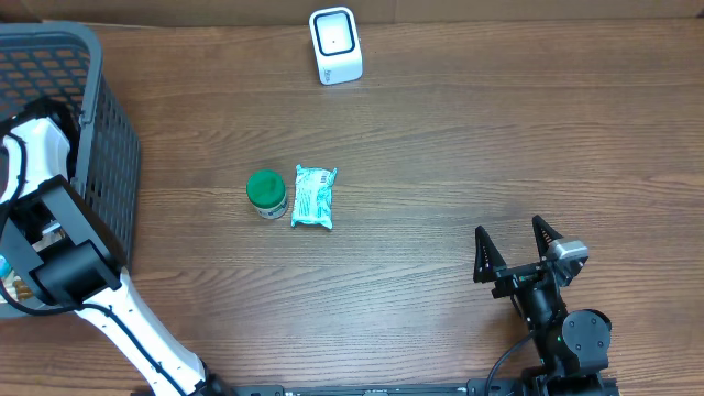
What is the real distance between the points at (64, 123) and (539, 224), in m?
0.704
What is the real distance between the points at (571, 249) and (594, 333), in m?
0.151
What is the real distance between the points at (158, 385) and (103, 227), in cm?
22.0
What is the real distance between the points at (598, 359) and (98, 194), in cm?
79.1
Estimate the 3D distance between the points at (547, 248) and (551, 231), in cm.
3.8
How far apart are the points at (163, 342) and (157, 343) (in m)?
0.009
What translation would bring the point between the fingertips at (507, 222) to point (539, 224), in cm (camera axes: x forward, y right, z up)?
0.5, 4.9, -0.4
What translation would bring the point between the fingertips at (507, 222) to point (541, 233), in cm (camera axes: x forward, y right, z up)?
1.0, 5.5, -1.7
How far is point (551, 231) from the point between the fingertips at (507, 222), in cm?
6.3
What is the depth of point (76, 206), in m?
0.539
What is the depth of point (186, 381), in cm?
65.7
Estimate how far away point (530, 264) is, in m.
0.687
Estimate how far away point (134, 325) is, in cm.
60.4
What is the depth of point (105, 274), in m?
0.564
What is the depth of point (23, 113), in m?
0.690
